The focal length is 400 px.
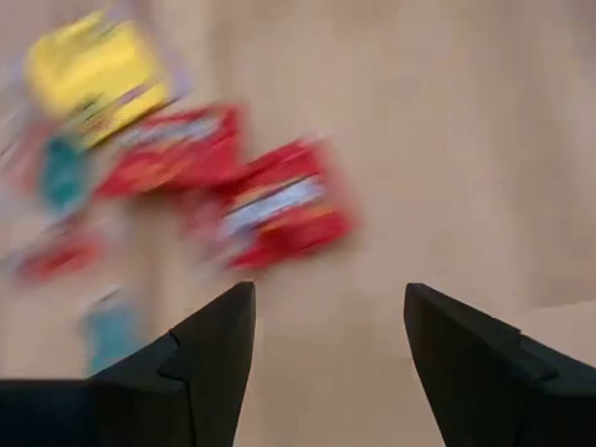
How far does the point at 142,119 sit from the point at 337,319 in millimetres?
168

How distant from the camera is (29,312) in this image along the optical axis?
0.220m

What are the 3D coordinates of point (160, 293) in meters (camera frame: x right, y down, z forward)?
(-0.074, 0.038, 0.216)

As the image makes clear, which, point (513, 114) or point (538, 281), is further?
point (513, 114)

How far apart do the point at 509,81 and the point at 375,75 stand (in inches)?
3.08

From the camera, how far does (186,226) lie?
22.3 centimetres

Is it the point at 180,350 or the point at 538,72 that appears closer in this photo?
the point at 180,350

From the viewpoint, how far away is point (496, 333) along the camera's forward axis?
7.5 centimetres

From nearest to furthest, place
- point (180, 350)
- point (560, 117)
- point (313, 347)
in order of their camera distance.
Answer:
point (180, 350)
point (313, 347)
point (560, 117)

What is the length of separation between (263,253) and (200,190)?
1.96 inches

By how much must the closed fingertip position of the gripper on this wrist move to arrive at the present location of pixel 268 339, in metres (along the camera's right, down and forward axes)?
(-0.025, 0.040, 0.095)

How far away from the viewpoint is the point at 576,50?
0.782 ft

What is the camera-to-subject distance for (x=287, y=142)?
0.236 meters

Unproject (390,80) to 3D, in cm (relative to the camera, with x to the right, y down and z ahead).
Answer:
(5.6, -8.6, 24.3)

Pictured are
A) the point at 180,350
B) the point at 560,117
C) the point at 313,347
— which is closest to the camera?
the point at 180,350

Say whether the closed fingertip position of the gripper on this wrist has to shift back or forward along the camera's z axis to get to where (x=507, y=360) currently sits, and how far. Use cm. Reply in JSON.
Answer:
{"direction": "back", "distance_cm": 4.5}

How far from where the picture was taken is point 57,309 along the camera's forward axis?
0.716ft

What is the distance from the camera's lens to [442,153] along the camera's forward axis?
0.742 feet

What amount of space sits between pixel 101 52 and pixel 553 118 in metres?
0.271

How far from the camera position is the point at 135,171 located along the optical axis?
217 mm

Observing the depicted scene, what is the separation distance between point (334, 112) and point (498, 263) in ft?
0.405

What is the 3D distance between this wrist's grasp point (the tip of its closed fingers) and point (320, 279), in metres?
0.103

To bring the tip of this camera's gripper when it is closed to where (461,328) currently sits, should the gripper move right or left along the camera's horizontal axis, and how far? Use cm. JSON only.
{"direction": "right", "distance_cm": 2.2}

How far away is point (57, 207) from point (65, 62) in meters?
0.091

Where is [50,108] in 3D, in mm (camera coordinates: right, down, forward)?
(-160, -74, 256)

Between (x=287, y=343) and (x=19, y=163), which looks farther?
(x=19, y=163)

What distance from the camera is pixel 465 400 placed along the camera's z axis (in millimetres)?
76
